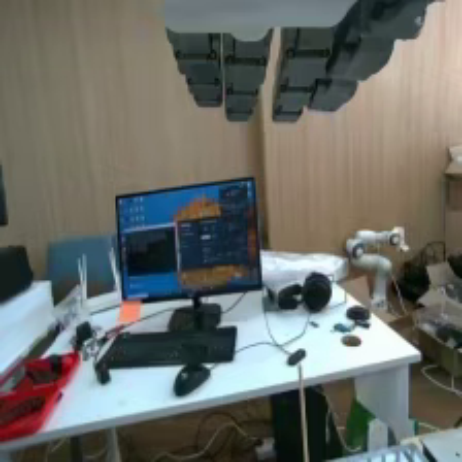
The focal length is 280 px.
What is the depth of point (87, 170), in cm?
268.1
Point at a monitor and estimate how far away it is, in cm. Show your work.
Location: (196, 242)
Opposite edges: (121, 249), (259, 239)
Apparent span = √((259 - 121)² + (249 - 239)²) = 138 px
Physical span ≈ 53.0 cm
Depth = focal length × physical span / apparent span = 280 × 53.0 / 138 = 107.5 cm
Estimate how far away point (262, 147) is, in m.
2.618
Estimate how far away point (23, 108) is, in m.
2.562
